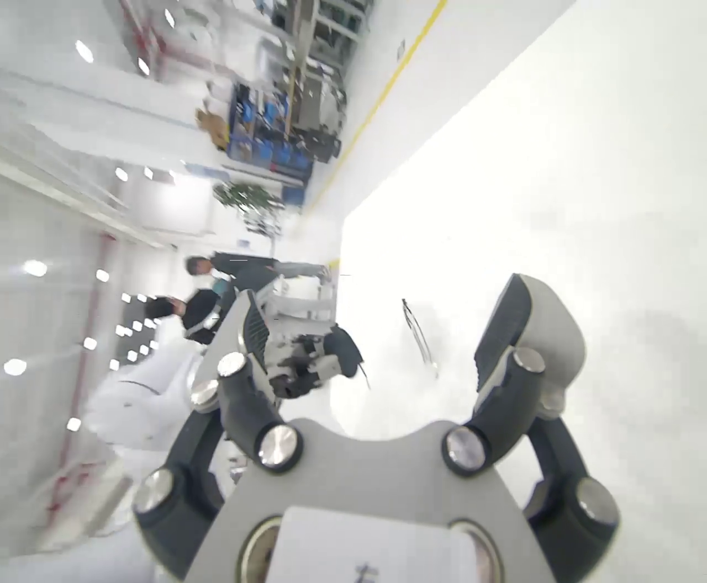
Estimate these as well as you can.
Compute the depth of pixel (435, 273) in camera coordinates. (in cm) 36.5
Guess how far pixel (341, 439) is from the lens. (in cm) 6.1
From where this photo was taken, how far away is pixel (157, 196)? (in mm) 5519
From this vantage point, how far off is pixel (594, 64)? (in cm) 20.9
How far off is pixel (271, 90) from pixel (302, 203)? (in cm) 213.8
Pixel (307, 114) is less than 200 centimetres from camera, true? nope
